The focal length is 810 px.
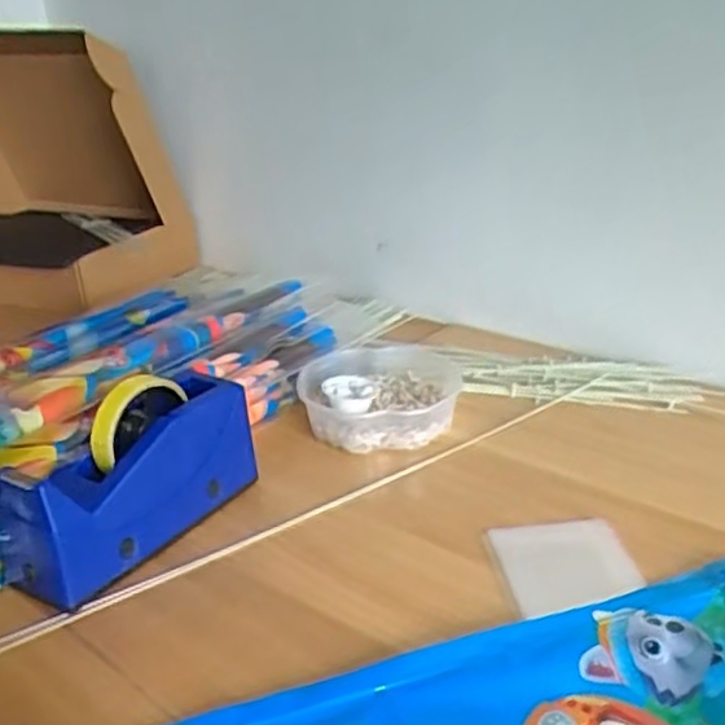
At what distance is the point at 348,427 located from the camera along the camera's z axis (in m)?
0.742

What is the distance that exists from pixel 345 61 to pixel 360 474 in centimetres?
41.6

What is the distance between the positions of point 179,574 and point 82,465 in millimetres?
107

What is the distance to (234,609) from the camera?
1.857ft

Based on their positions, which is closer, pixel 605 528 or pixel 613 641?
pixel 613 641

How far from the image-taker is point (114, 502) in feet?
1.900

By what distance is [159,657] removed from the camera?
0.543 metres

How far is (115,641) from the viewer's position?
55.2 centimetres

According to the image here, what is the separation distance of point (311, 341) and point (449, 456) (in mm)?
212

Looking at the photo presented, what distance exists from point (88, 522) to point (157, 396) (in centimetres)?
11.9

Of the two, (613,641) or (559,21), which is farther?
(559,21)

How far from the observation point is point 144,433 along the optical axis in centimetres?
60.2

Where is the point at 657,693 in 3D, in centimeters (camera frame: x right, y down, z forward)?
(17.3, 19.4, 46.8)

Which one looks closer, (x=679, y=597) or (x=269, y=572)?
(x=679, y=597)

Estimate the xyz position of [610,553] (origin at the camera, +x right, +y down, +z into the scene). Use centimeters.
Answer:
(18.2, 14.1, 59.1)

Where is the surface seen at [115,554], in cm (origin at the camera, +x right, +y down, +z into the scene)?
(-17.9, 14.0, 58.8)

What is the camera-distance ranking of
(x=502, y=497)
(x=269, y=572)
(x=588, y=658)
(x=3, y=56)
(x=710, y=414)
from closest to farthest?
(x=588, y=658) < (x=269, y=572) < (x=502, y=497) < (x=710, y=414) < (x=3, y=56)

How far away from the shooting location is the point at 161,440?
607 mm

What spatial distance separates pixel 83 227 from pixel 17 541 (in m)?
0.928

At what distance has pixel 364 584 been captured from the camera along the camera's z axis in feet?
1.872

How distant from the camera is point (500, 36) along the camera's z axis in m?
0.880

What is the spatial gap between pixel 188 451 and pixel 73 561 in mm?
116

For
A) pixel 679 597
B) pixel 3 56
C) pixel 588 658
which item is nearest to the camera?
pixel 588 658
